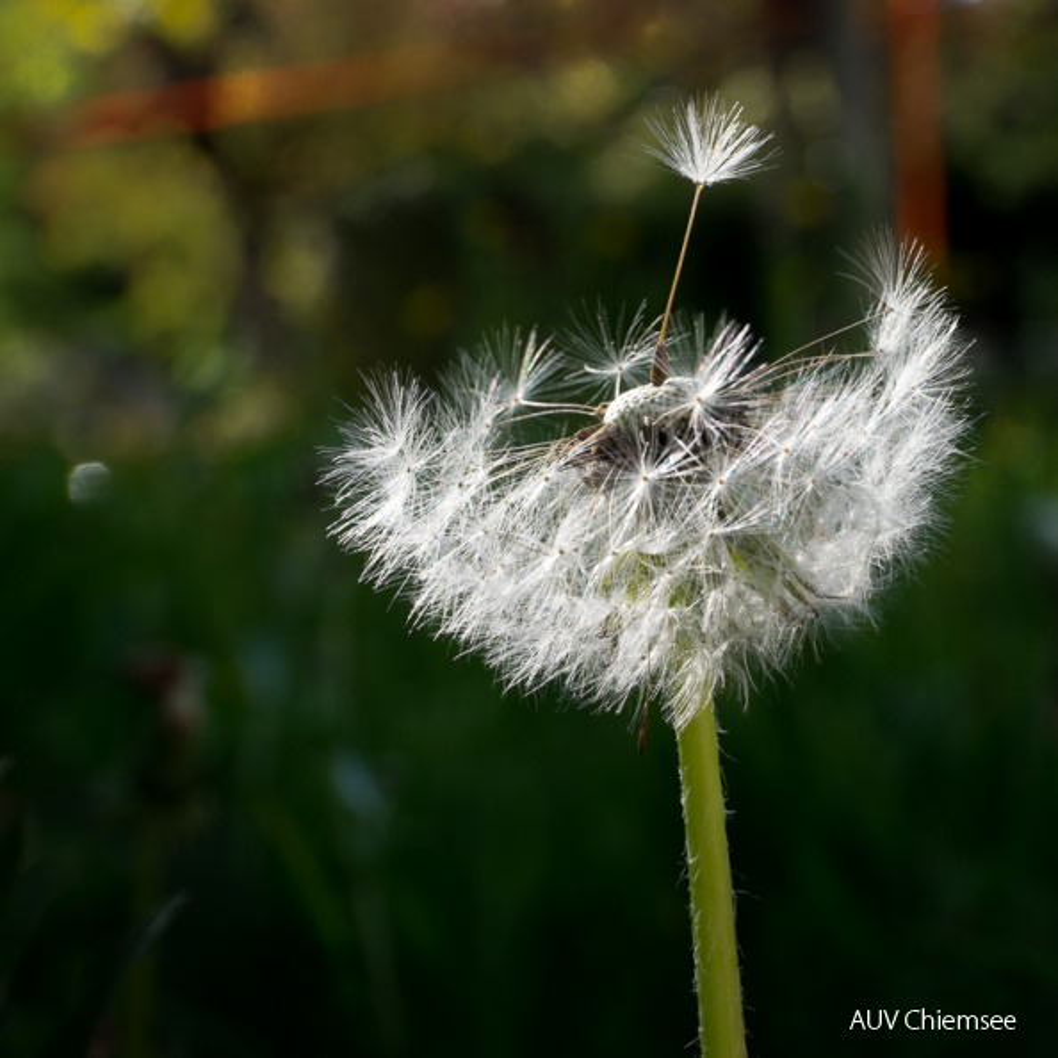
Input: Estimate the camera's range to the green stem at column 709, row 893. Round it.
Output: Roughly 11 cm from the viewpoint.
Input: For this image, determine the depth of the white seed head at column 659, row 481. Round it.
Output: Roughly 12 cm from the viewpoint.
Input: what depth is the spot at pixel column 732, row 542 at
Round it.
Output: Around 13 cm.
